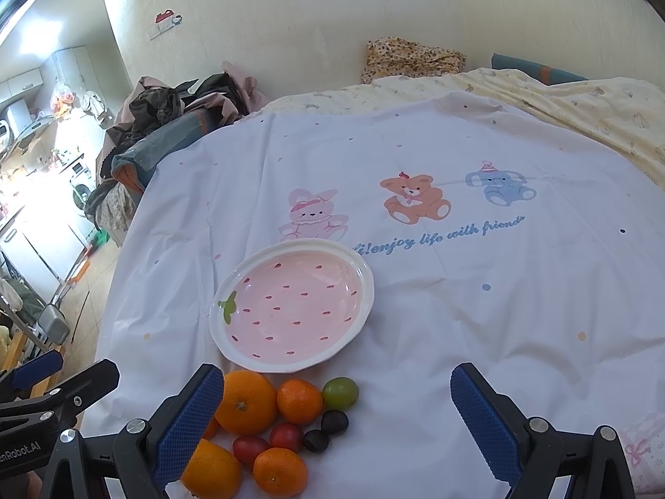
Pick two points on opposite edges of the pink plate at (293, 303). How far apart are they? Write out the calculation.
Actual span: about 19.8 cm
Edges: (211, 336), (372, 276)
Span in the image = sqrt((372 - 211)^2 + (336 - 276)^2) = 172 px
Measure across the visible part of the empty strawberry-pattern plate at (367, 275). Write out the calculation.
Actual span: about 19.8 cm
Edges: (212, 335), (373, 276)
Span in the image = sqrt((373 - 212)^2 + (335 - 276)^2) = 171 px
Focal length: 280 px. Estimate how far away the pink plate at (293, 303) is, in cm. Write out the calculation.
Depth = focal length * actual span / span in the image = 280 * 19.8 / 172 = 32.2 cm
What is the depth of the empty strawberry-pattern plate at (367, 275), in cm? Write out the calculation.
Depth = focal length * actual span / span in the image = 280 * 19.8 / 171 = 32.4 cm
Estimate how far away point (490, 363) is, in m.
0.238
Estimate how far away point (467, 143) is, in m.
0.522
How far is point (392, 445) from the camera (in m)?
0.205
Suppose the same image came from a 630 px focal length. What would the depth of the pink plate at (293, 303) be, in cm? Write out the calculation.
Depth = focal length * actual span / span in the image = 630 * 19.8 / 172 = 72.5 cm
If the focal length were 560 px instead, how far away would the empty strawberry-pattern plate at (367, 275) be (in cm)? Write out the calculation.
Depth = focal length * actual span / span in the image = 560 * 19.8 / 171 = 64.8 cm
